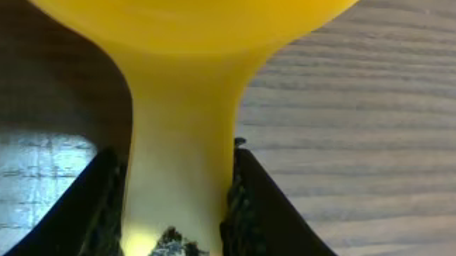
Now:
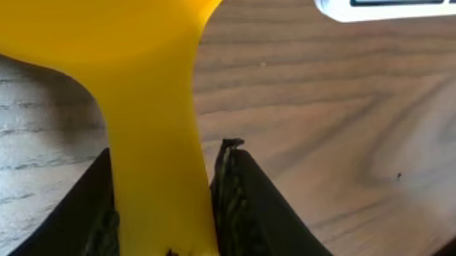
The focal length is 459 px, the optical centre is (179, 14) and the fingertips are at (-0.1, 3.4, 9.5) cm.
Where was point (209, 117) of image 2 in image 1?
[403, 220]
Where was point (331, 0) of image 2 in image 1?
out of view
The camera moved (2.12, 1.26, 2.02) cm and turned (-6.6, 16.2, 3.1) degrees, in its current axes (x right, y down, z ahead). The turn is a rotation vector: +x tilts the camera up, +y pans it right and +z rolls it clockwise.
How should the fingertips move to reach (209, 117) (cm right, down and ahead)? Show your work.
Match in image 1: (403, 220)
Lens distortion: small
With the camera's turn undone = (403, 220) rotated by (6.6, -16.2, -3.1) degrees = (261, 137)
Parallax in x = 261 - 209 = 52 px
Pixels from centre = 261 - 179 = 82 px
Depth = (focal length · move right - pixels from centre · move ahead) / parallax = (459 · 2.12 - 82 · 2.02) / 52 = (973.08 - 165.64) / 52 = 807.44 / 52 = 15.5 cm
Right of the camera = (x - centre x) · depth / focal length = (209 - 179) · 15.5 / 459 = 1.0 cm
Down from the camera = (y - centre y) · depth / focal length = (117 - 14) · 15.5 / 459 = 3.5 cm
From the fingertips = (right, down, depth) - fingertips = (1.0, 3.5, 15.5) - (-0.1, 3.4, 9.5) = (1.1, 0.1, 6.0) cm
Would the fingertips close on that exact spot? no
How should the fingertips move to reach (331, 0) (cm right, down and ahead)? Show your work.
Match in image 1: out of view, so can't triangulate
Depth ≈ 14.4 cm
Right of the camera = (x - centre x) · depth / focal length = (331 - 179) · 14.4 / 459 = 4.8 cm
Down from the camera = (y - centre y) · depth / focal length = (0 - 14) · 14.4 / 459 = -0.4 cm
From the fingertips = (right, down, depth) - fingertips = (4.8, -0.4, 14.4) - (-0.1, 3.4, 9.5) = (4.9, -3.8, 4.9) cm
Would the fingertips close on that exact spot? no
